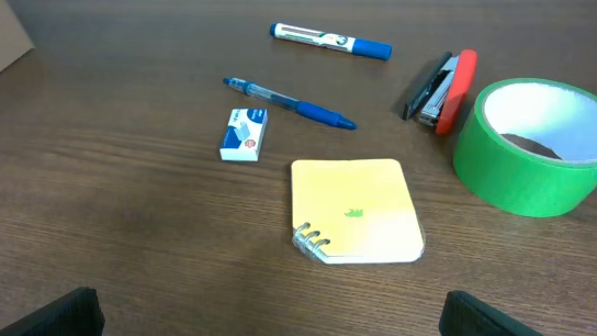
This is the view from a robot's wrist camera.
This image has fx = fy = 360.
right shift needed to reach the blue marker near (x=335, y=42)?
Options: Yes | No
Yes
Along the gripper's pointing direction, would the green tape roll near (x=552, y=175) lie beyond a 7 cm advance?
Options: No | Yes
Yes
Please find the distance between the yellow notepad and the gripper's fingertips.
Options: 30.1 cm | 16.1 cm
16.1 cm
